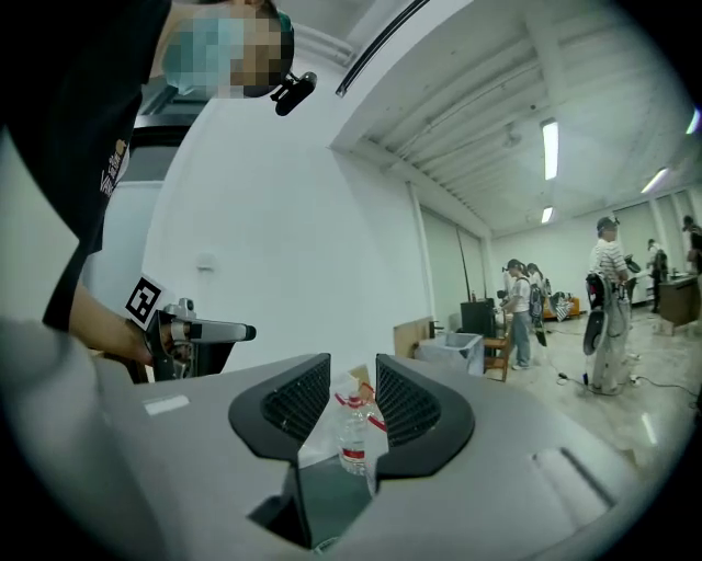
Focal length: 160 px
How far back from the spot at pixel (434, 185) is the spot at pixel (465, 300) along the optical axis (feet)? Format: JSON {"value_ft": 2.0}
How distant is the spot at pixel (370, 242) from the spot at pixel (434, 185) (feet)? Format: JSON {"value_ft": 5.5}
Please tell me the depth of the spot at pixel (394, 292) as seen from the camera. In feet, please. Format: JSON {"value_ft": 4.7}
Would the spot at pixel (347, 301) be farther from the viewpoint than the spot at pixel (403, 302)? Format: JSON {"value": false}
If I'm looking through this camera, how far away is the spot at pixel (370, 242) (feet)? Format: JSON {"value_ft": 4.4}
What is the depth value of the spot at pixel (292, 172) (feet)? Format: JSON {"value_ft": 3.4}
